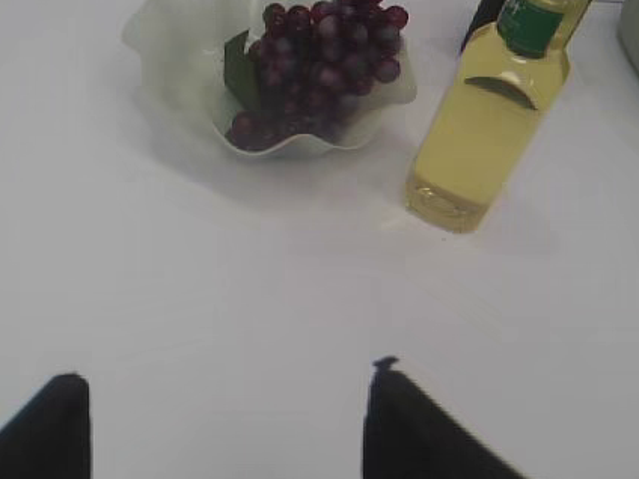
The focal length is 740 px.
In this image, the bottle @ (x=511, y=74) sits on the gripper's right.
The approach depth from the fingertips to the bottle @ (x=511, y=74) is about 32.6 centimeters.
